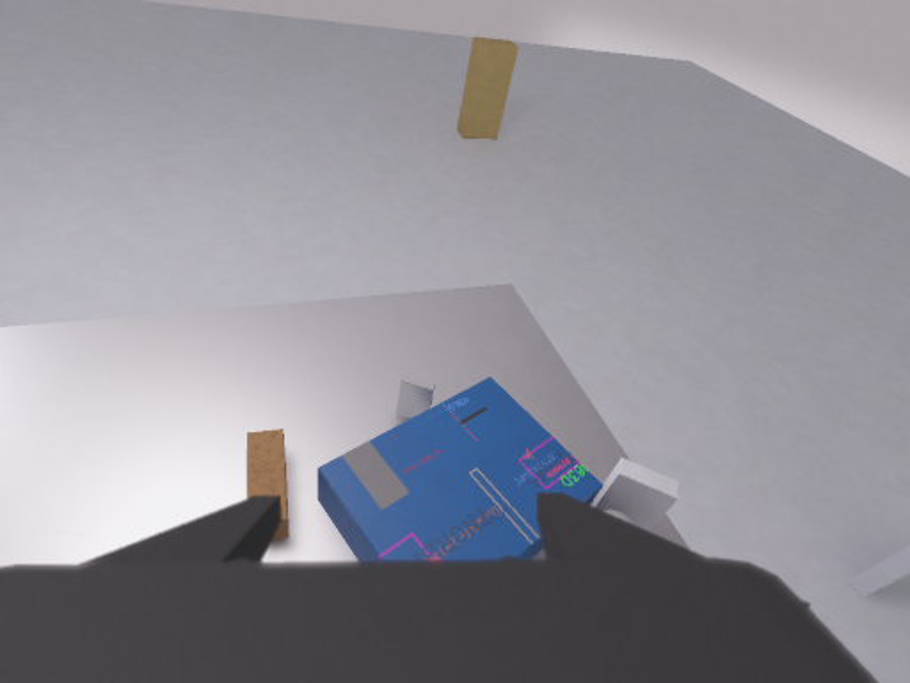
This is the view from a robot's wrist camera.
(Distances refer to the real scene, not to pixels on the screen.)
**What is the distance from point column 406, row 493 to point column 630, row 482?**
7.5 inches.

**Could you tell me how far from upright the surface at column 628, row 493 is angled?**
0 deg.

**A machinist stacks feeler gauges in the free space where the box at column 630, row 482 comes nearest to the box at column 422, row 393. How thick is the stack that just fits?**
7.0 inches.

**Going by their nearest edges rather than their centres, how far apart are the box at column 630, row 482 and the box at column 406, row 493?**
0.3 inches.

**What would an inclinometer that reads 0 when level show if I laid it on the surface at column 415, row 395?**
89 deg.

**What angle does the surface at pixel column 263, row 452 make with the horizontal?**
0 deg.

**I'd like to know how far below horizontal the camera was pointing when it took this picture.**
42 deg.

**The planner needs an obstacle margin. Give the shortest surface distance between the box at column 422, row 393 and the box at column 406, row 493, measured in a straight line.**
0.6 inches.

